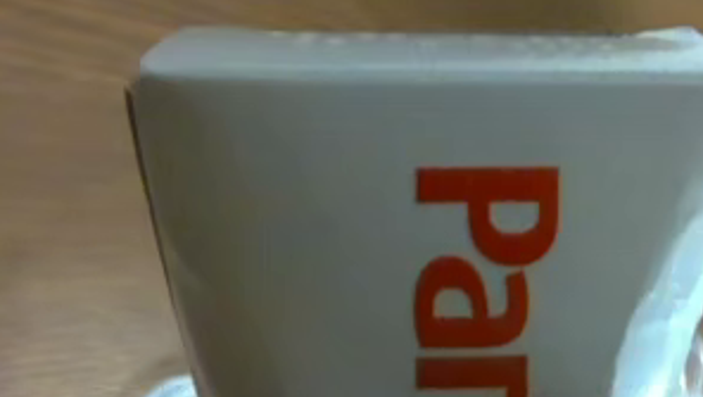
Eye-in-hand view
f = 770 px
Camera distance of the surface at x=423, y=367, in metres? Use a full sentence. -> Seen from the camera, the surface at x=423, y=367 lies at a depth of 0.061 m.
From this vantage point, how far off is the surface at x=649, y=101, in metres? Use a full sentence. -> The camera sees the surface at x=649, y=101 at a depth of 0.056 m.
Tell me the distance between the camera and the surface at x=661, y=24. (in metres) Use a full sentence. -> The distance between the lens and the surface at x=661, y=24 is 0.521 m.
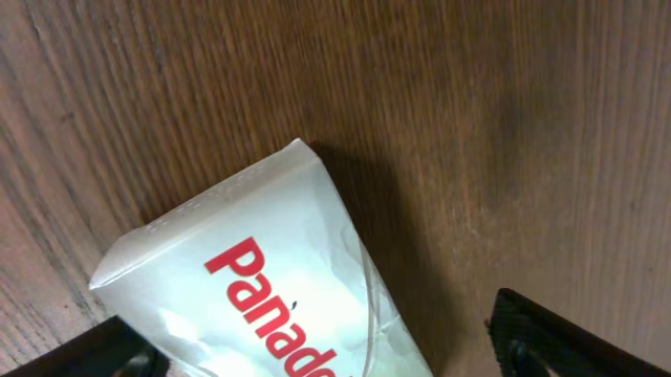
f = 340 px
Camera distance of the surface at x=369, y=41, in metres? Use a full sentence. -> Seen from the camera, the surface at x=369, y=41 lies at a depth of 0.093 m.
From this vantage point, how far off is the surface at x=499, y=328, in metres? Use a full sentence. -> The camera sees the surface at x=499, y=328 at a depth of 0.092 m.
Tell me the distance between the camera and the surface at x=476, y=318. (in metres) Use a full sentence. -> The distance between the lens and the surface at x=476, y=318 is 0.137 m.
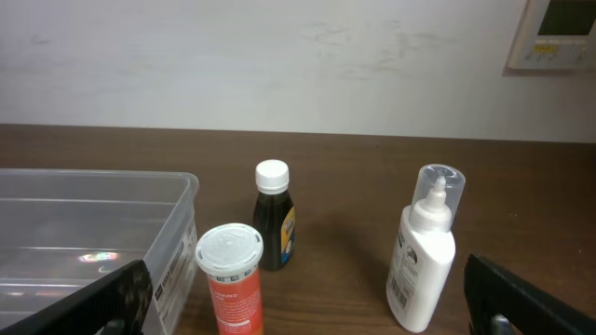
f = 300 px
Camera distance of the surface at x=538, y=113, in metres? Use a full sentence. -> Seen from the camera, the surface at x=538, y=113 lies at a depth of 0.567 m.
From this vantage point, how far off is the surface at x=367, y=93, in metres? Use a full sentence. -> The camera sees the surface at x=367, y=93 at a depth of 0.579 m.
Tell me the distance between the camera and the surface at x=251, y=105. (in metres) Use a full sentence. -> The distance between the lens and the surface at x=251, y=105 is 0.604 m.
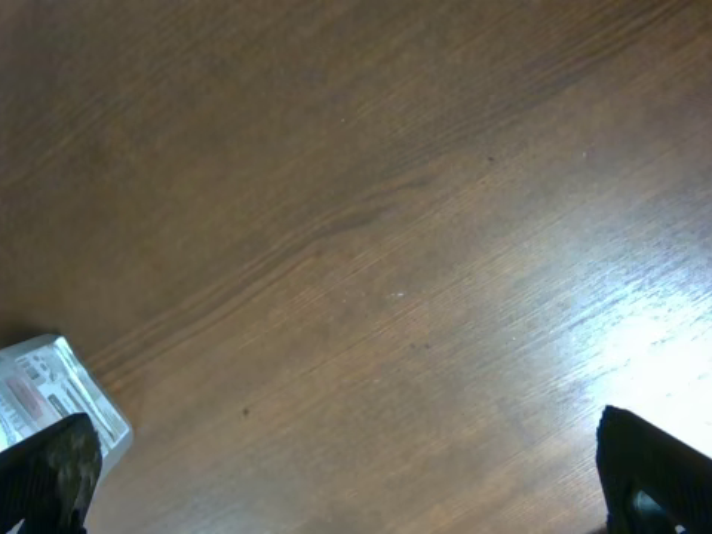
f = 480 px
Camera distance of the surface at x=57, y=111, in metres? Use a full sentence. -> Seen from the camera, the surface at x=57, y=111 lies at a depth of 0.349 m.
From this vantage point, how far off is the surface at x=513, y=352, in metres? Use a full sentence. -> The camera sees the surface at x=513, y=352 at a depth of 0.375 m.
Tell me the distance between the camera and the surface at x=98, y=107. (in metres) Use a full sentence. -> The distance between the lens and the surface at x=98, y=107 is 0.348 m.
